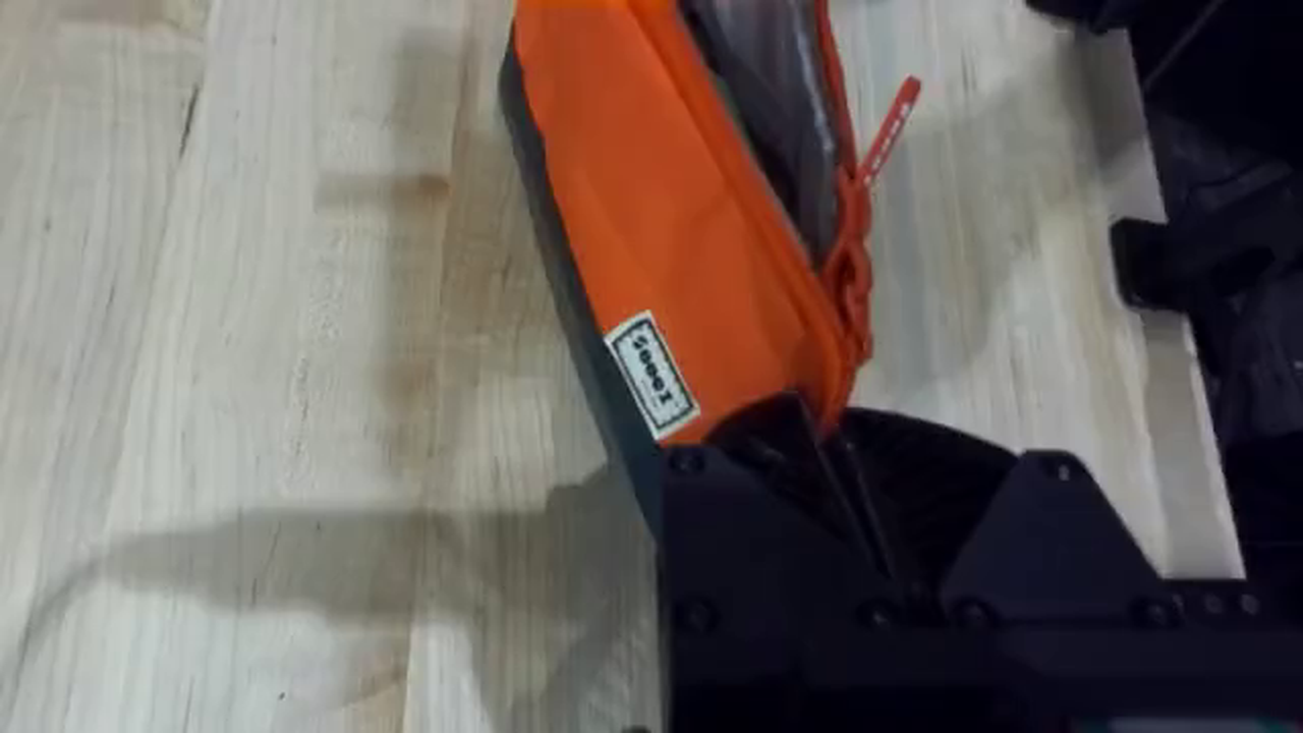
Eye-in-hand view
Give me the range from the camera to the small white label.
8.4 in

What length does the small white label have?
1.4 in

